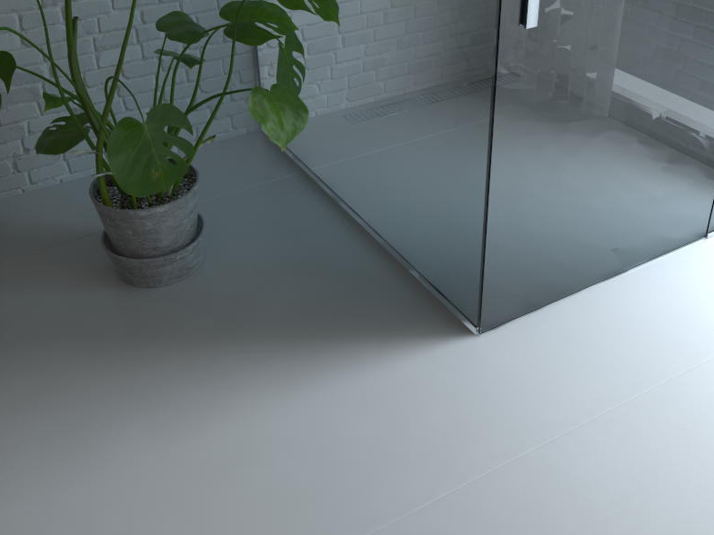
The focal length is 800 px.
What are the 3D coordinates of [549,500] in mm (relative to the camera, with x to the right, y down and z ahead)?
(394, 473, 1719)

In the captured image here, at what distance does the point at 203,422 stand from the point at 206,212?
0.92 meters

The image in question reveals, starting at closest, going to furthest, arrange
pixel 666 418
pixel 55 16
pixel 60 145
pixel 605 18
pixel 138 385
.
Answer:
pixel 605 18 < pixel 666 418 < pixel 138 385 < pixel 60 145 < pixel 55 16

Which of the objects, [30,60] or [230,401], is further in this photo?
[30,60]

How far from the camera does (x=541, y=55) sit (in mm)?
1720

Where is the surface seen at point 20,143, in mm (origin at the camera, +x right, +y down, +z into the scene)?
(-1138, -419, 2669)

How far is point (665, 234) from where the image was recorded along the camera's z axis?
2325 mm

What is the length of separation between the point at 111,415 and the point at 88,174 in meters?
1.21

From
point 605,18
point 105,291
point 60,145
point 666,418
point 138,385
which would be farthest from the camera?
point 105,291

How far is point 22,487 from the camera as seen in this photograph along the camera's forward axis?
1776 millimetres

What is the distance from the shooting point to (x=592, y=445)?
1830 mm

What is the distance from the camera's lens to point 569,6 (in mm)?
1687

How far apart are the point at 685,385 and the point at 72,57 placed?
171 cm

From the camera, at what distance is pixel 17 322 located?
221 centimetres

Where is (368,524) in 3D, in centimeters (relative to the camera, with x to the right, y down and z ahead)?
(2, 51, 169)

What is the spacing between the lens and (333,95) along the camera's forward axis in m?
2.44

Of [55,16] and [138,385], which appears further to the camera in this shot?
[55,16]

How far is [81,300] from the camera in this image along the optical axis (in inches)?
89.8

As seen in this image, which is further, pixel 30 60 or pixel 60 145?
pixel 30 60

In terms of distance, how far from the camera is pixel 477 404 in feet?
6.34

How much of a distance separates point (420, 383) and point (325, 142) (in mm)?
959

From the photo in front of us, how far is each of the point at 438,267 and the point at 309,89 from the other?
0.79 m

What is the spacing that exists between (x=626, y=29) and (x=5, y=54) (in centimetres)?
137
